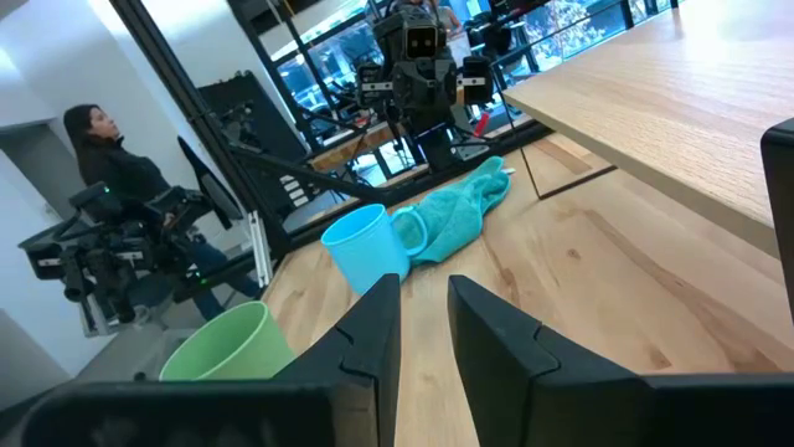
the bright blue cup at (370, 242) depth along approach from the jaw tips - 32.4 cm.
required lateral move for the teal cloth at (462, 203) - Right.
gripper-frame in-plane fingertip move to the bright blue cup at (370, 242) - Left: 4.2 cm; down: 12.6 cm.
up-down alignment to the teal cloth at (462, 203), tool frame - Down: 11.1 cm.
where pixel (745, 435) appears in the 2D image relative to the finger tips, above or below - Below.
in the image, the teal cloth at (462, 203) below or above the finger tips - Above.
